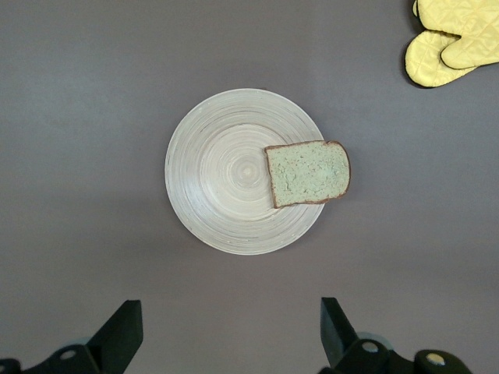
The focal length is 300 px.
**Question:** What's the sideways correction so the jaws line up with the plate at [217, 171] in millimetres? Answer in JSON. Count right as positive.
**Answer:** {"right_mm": -55}

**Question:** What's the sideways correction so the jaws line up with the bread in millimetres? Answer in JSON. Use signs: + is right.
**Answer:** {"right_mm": 110}

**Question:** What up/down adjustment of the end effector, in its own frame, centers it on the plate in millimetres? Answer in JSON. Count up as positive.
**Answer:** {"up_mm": 61}

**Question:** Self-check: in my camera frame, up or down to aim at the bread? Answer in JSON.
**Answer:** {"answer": "up"}

